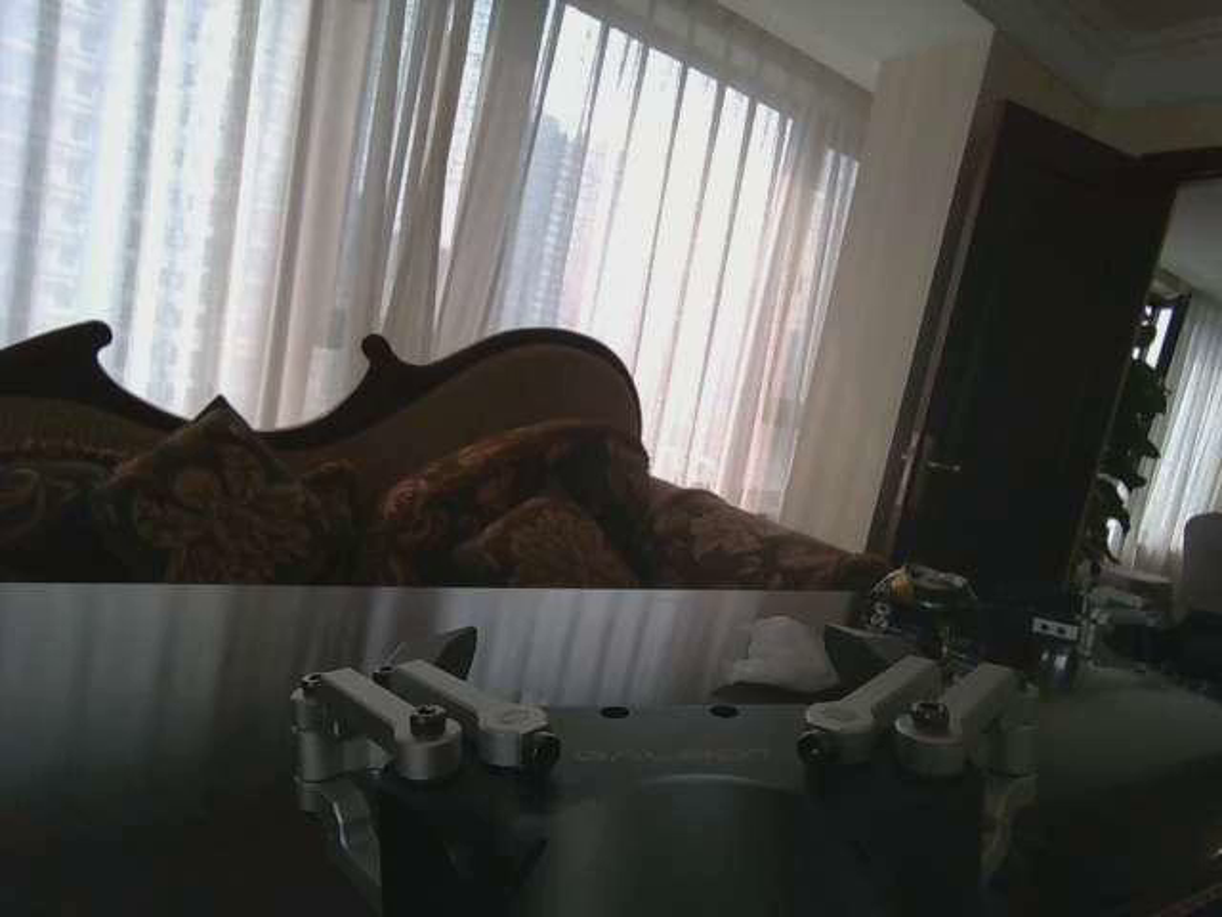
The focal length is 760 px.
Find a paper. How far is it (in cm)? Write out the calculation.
Position in the image: (783, 652)
Endpoints: (781, 686), (791, 620)
Apparent size = sqrt((791 - 781)**2 + (686 - 620)**2) = 67 px
True size ~ 5.0 cm
Depth = focal length * true size / apparent size = 760 * 5.0 / 67 = 56.7 cm
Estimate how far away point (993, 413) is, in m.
2.37
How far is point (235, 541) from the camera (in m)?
1.29
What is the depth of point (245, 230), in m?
2.08
